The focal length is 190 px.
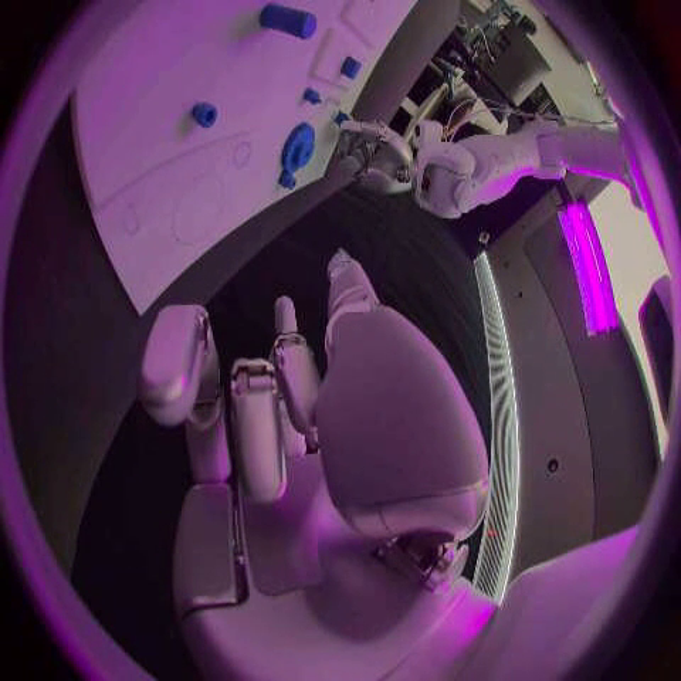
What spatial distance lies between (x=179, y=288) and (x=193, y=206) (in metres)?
0.094

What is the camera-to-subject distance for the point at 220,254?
0.766ft

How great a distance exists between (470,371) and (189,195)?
64.41 inches

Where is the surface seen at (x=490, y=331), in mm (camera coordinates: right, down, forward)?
(1555, -66, 1547)

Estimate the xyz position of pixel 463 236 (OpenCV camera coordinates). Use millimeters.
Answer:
(1740, -1123, 2113)

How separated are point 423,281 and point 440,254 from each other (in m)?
0.623

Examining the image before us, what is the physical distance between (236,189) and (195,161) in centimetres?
7.1

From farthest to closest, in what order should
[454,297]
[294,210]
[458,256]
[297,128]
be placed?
[458,256]
[454,297]
[294,210]
[297,128]

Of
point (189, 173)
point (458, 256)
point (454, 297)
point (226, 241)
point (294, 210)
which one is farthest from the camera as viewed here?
point (458, 256)

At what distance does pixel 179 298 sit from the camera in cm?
19.3

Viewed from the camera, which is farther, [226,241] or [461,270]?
[461,270]

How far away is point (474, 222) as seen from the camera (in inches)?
80.29

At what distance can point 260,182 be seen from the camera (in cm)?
20.1

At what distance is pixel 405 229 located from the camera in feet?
4.939

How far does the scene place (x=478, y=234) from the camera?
2074 millimetres

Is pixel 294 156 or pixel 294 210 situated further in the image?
pixel 294 210

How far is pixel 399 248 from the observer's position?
1.339 meters

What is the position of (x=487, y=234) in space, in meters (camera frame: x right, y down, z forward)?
(2.142, -1.179, 2.034)

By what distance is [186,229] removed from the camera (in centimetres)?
13.9

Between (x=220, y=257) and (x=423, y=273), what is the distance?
1.464m

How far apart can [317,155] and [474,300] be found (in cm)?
211.4

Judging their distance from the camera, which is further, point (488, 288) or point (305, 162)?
point (488, 288)

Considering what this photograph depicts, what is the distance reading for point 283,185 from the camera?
0.238m
